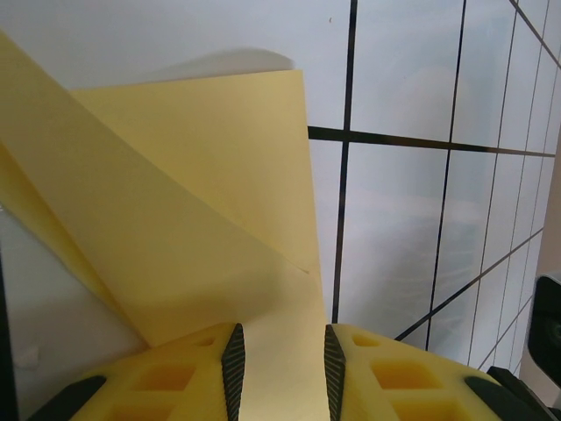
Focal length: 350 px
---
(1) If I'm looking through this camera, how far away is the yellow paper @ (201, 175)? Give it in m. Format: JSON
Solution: {"value_m": 0.083}
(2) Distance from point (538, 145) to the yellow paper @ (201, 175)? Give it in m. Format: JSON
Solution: {"value_m": 0.419}
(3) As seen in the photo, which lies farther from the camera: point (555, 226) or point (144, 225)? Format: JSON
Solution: {"value": "point (555, 226)"}
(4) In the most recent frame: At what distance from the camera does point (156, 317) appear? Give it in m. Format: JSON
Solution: {"value_m": 0.080}
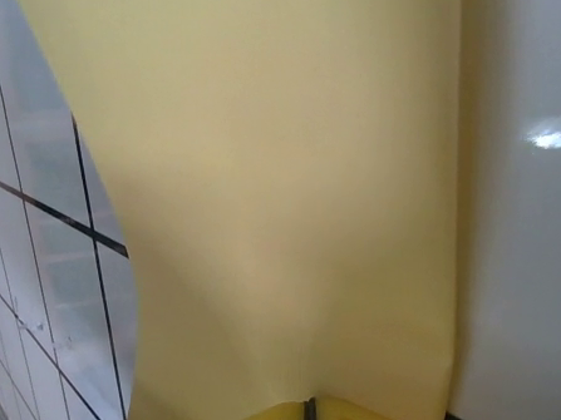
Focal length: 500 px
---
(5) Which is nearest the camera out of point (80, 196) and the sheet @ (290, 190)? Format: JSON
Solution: {"value": "sheet @ (290, 190)"}
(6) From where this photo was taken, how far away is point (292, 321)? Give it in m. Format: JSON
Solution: {"value_m": 0.095}
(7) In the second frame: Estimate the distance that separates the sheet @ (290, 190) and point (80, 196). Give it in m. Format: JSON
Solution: {"value_m": 0.121}
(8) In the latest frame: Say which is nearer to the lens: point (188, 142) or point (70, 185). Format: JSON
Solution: {"value": "point (188, 142)"}
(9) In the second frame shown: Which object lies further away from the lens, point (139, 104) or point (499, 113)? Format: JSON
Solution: {"value": "point (139, 104)"}
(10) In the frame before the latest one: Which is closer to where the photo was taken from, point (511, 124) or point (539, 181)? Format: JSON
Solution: {"value": "point (511, 124)"}
